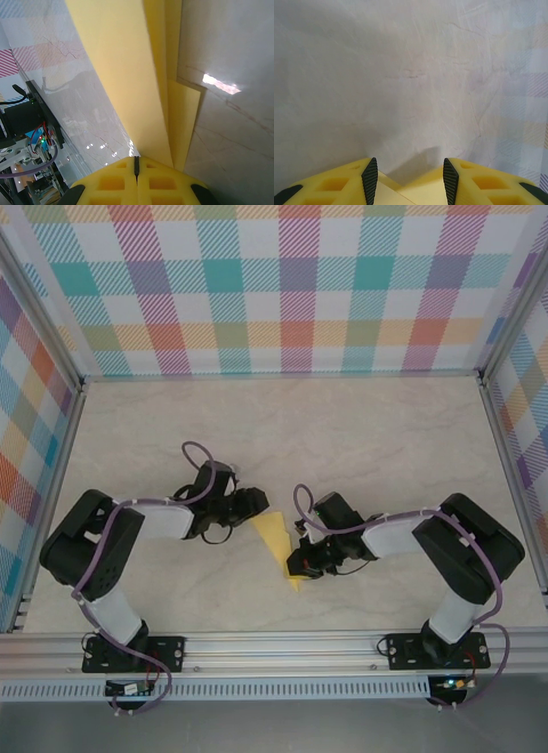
Quick one: lateral offset from the jaws to the folded layers at column 128, row 77 in cm? Use signs: + is right. -> -0.4
how about the folded layers at column 128, row 77, up or down from the gripper axis in the gripper cam? -> up
